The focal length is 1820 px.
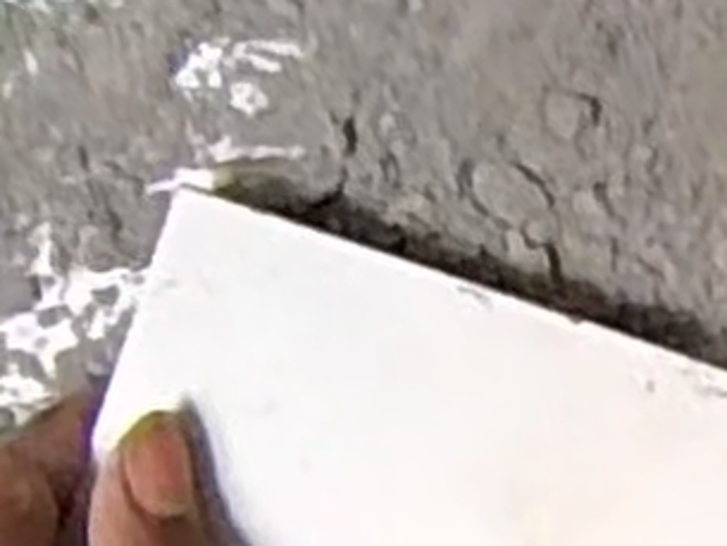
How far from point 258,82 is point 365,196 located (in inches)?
1.11

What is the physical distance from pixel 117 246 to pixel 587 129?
0.278 ft

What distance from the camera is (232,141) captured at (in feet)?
1.052

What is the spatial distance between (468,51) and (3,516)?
4.35 inches

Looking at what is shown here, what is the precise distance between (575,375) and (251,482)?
0.058 m

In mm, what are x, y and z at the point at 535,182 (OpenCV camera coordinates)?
(29, -15, 314)

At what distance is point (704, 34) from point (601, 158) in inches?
1.05

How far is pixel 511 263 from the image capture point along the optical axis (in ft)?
1.030

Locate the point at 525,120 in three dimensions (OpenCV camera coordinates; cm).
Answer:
(2.8, -2.6, 31.3)

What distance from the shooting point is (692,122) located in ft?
1.024

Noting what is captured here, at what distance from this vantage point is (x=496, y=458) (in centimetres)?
30.2

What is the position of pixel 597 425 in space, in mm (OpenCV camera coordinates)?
(39, 25, 302)

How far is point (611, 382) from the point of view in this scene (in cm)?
30.1

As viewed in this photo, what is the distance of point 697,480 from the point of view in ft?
0.995

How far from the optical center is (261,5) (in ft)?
1.043

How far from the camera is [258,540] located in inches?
12.14

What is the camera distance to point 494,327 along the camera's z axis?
300mm
